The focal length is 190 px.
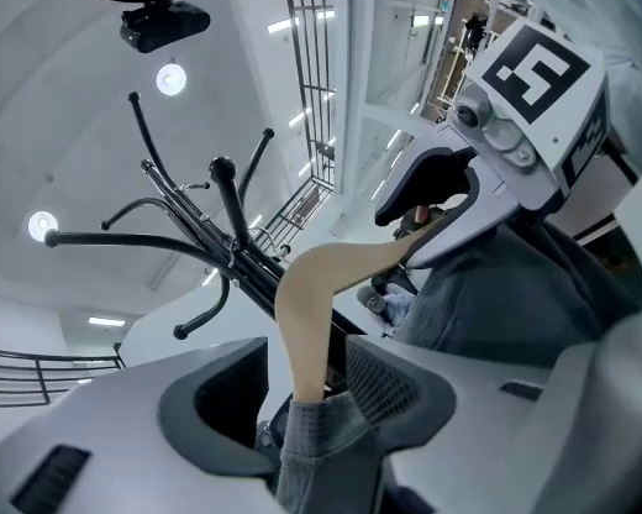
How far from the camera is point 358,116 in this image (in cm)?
271.5

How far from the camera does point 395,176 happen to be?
0.560ft

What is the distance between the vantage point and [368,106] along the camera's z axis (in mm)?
2397

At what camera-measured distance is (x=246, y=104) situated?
3426mm

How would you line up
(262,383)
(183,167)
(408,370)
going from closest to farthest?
(408,370) → (262,383) → (183,167)

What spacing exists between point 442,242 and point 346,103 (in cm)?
351.1

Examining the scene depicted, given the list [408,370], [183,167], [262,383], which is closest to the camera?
[408,370]

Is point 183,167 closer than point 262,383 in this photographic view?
No

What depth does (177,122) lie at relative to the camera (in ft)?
8.589

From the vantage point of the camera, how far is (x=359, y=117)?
8.928 feet

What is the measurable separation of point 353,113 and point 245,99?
2.691 metres

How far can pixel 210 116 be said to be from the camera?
3.077m

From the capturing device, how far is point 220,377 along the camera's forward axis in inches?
2.49

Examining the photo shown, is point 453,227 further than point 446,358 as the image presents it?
Yes

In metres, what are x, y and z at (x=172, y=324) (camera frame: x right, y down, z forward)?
(-2.142, 1.013, 2.183)

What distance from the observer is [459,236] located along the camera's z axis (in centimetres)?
11.9

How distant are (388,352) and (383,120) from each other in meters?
3.322

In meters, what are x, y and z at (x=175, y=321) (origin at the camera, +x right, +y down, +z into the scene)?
(-2.080, 0.971, 2.201)

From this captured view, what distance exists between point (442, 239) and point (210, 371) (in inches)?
6.39

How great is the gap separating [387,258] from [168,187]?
36.8cm

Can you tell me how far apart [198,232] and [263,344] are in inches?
8.46

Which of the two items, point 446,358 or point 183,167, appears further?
point 183,167

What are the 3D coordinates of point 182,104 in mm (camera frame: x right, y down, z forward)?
(-2702, -2997, 2434)
